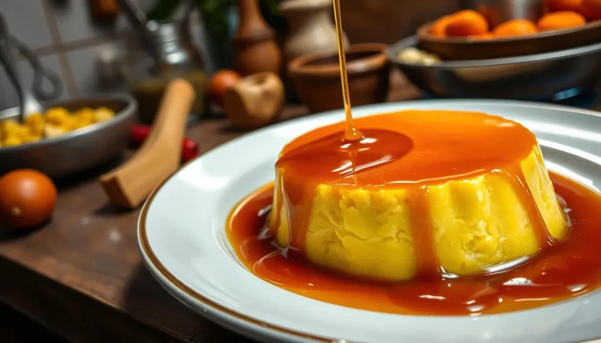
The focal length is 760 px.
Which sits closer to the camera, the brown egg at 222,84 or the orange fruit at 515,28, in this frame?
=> the orange fruit
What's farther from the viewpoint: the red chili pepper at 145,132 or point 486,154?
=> the red chili pepper at 145,132
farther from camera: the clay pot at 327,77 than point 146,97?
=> no
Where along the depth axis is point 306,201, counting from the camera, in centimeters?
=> 62.1 centimeters
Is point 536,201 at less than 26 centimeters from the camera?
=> no
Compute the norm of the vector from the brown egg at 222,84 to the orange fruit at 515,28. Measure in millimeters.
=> 407 millimeters
